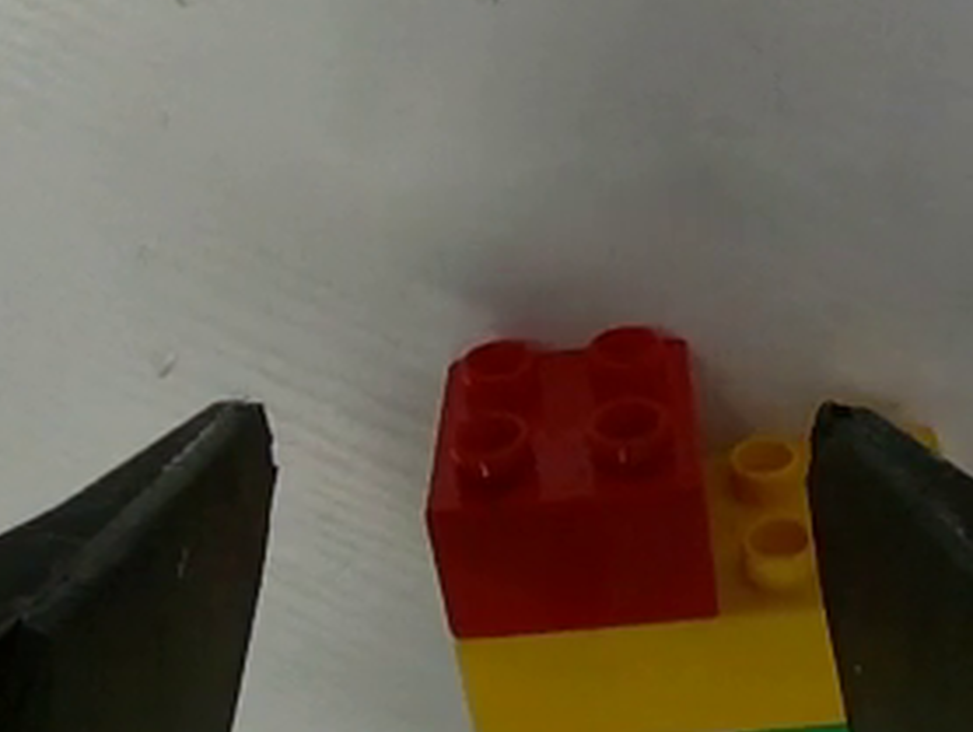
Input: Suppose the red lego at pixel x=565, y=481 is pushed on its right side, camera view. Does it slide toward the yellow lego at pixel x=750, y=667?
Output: no
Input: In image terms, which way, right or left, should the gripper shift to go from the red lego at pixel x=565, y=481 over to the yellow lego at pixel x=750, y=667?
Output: right
